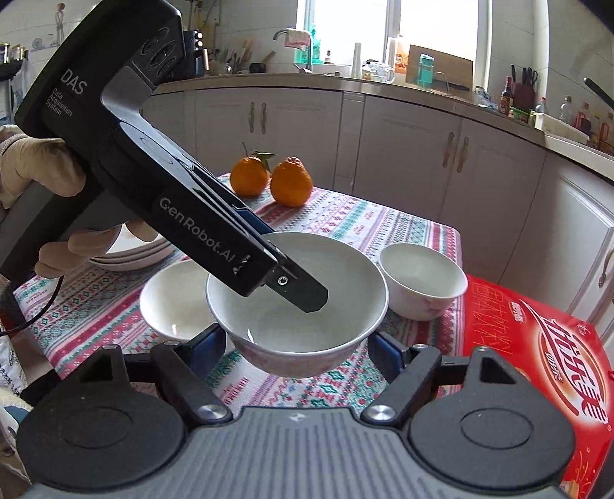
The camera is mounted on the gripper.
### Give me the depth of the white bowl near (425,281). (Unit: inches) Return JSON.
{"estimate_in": 13.3}

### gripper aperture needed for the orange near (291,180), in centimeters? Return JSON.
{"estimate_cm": 7.9}

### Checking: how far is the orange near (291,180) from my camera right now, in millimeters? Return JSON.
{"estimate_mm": 501}

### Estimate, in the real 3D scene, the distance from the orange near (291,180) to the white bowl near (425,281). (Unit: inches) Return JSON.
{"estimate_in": 11.5}

